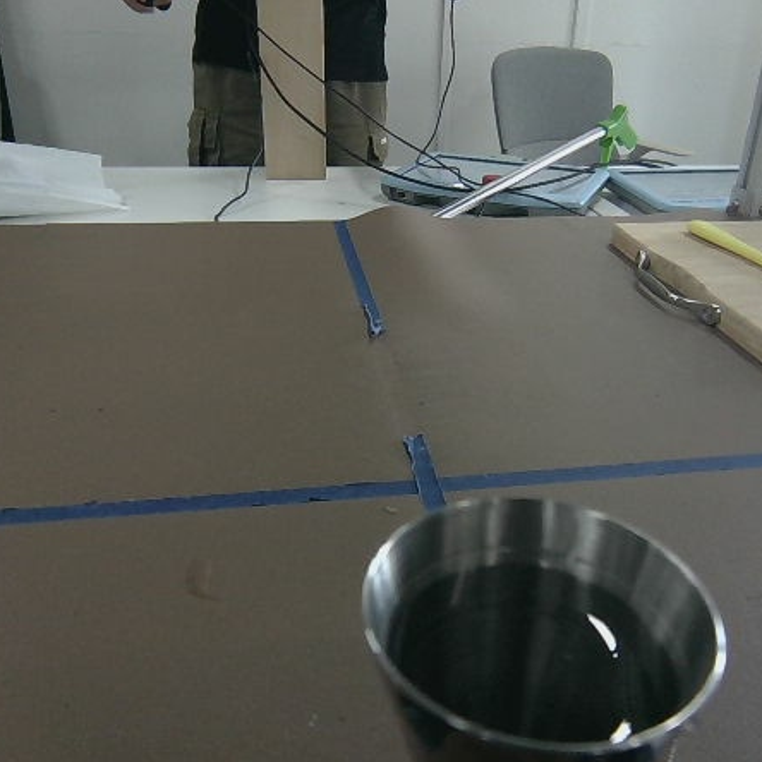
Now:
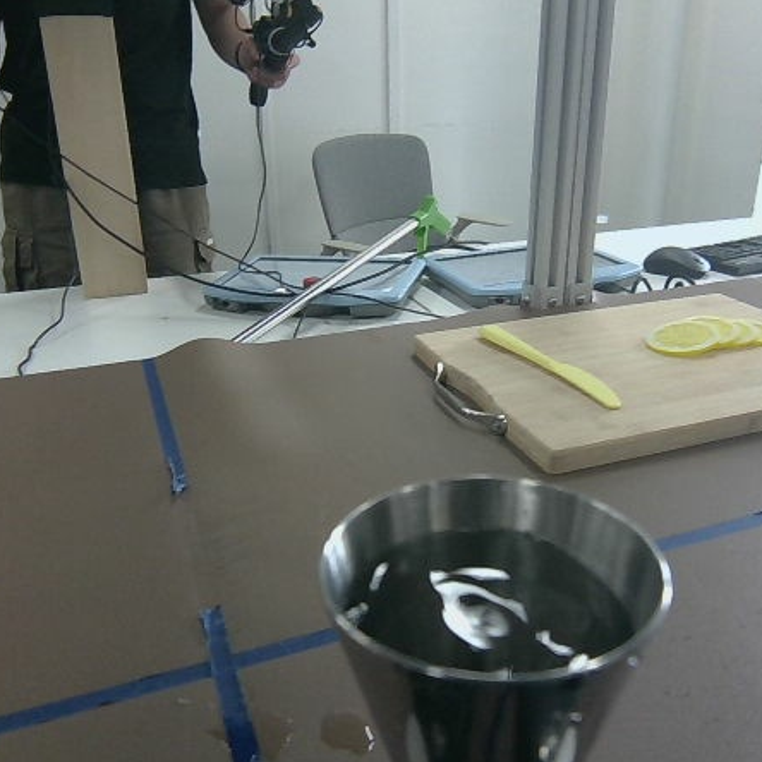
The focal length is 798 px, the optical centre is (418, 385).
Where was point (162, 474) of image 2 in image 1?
[359, 317]
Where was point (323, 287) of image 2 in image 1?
[503, 185]
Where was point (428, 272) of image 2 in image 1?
[611, 184]
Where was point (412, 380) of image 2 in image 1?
[610, 266]
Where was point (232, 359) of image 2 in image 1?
[424, 226]
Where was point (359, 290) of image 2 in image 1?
[539, 193]
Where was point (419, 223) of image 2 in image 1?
[606, 133]
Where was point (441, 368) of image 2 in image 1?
[644, 256]
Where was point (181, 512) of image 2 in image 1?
[379, 351]
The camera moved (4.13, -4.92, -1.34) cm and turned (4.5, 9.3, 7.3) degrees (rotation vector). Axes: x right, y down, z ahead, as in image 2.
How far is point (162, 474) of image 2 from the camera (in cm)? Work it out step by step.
In image 1: (359, 317)
Lens distortion: small
Corrected for the turn = (359, 317) rotated by (-4.5, -9.3, -7.3) degrees = (222, 395)
Parallax in y = 395 - 474 = -79 px
Pixels from centre = 395 - 385 = 10 px
Depth = (focal length * move down - pixels from centre * move ahead) / parallax = (798 * (-4.92) - 10 * (-1.34)) / (-79) = (-3926.16 - (-13.4)) / (-79) = -3912.76 / (-79) = 49.5 cm
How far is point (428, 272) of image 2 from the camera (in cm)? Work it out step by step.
In image 1: (611, 184)
Lens distortion: small
Corrected for the turn = (611, 184) rotated by (-4.5, -9.3, -7.3) degrees = (454, 239)
Parallax in y = 239 - 272 = -33 px
Pixels from centre = 239 - 385 = -146 px
Depth = (focal length * move down - pixels from centre * move ahead) / parallax = (798 * (-4.92) - (-146) * (-1.34)) / (-33) = (-3926.16 - 195.64) / (-33) = -4121.8 / (-33) = 124.9 cm
